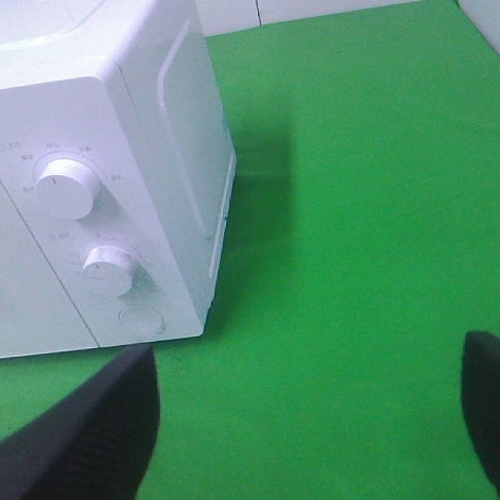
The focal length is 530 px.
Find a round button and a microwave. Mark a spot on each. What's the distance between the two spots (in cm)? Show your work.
Round button: pixel (69, 186), depth ≈ 33.3 cm
Microwave: pixel (100, 154), depth ≈ 33.7 cm
Difference across the image ≈ 2.7 cm
Depth difference = 33.7 - 33.3 = 0.4 cm
Distance = sqrt(difference across the image^2 + depth difference^2) = sqrt(2.7^2 + 0.4^2) = 2.7 cm
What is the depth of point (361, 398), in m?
0.403
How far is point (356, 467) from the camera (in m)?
0.363
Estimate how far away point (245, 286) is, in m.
0.512
